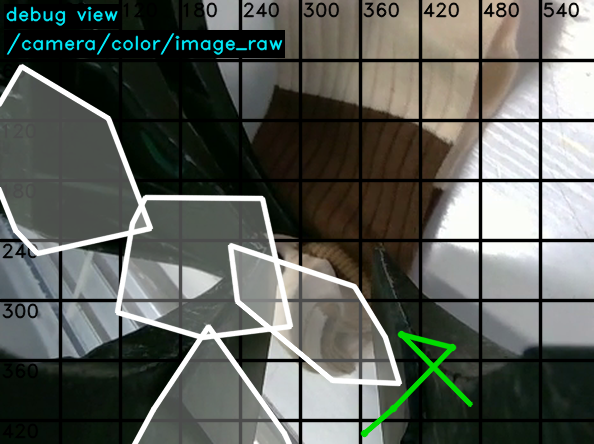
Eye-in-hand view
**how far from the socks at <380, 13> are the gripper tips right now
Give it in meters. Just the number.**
0.081

